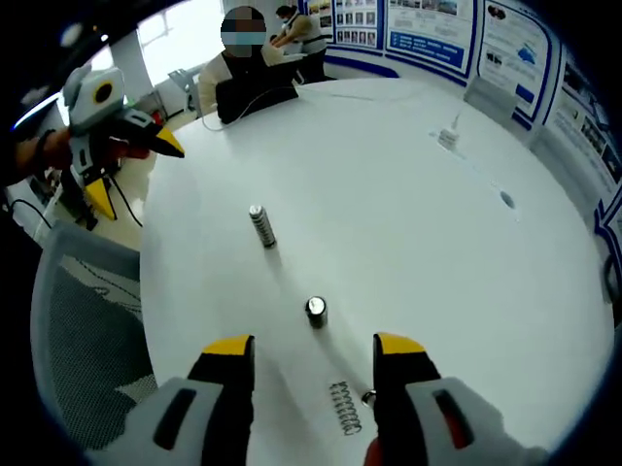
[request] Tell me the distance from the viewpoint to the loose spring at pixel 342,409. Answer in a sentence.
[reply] From where the picture was taken, the loose spring at pixel 342,409 is about 0.129 m away.
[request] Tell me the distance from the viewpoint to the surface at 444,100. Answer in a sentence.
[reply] From where the picture was taken, the surface at 444,100 is about 0.531 m away.
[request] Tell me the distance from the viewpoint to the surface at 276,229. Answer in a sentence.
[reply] From where the picture was taken, the surface at 276,229 is about 0.234 m away.
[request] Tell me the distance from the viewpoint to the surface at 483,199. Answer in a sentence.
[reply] From where the picture was taken, the surface at 483,199 is about 0.248 m away.
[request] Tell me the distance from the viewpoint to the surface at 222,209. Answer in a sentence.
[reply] From where the picture was taken, the surface at 222,209 is about 0.259 m away.
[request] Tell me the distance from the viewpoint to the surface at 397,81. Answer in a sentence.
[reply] From where the picture was taken, the surface at 397,81 is about 0.634 m away.
